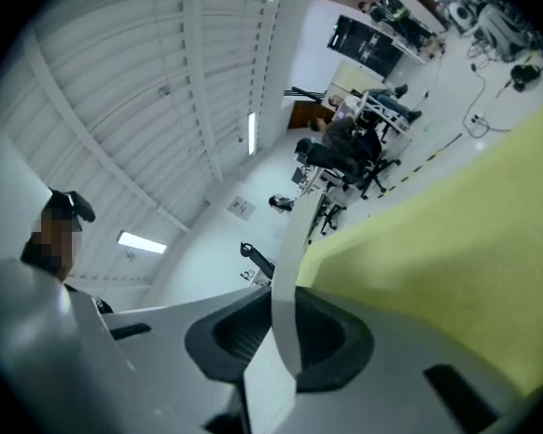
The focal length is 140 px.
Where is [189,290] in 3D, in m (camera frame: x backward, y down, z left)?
(-2.861, 1.707, 1.943)

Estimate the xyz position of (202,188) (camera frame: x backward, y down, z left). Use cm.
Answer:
(-340.0, -72.7, 175.1)

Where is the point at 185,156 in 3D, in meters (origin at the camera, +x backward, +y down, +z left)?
(-2.311, -1.117, 1.610)

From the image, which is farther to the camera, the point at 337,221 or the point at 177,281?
the point at 177,281

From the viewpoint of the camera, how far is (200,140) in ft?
7.861

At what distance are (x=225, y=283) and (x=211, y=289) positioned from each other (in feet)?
1.185

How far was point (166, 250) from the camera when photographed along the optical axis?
119.31 inches

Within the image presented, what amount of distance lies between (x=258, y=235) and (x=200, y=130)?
8.429ft

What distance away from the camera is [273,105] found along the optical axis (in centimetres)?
328.4

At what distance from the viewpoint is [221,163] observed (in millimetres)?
3486

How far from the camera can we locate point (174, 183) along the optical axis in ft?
8.010

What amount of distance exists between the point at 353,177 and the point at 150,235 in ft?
11.851

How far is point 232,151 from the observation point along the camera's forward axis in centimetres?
360.7

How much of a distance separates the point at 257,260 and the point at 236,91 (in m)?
3.198

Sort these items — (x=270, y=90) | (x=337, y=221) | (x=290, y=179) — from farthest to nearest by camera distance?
(x=290, y=179) > (x=270, y=90) > (x=337, y=221)

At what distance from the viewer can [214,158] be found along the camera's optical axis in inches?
112.69

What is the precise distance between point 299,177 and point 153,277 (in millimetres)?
4618

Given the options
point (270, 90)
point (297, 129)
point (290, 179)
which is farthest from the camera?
point (297, 129)

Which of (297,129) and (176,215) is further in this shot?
(297,129)

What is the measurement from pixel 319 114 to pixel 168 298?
8080mm

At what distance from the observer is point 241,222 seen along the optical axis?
3482mm

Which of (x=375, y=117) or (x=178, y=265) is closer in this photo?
(x=375, y=117)

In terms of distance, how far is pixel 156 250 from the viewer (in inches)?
86.31
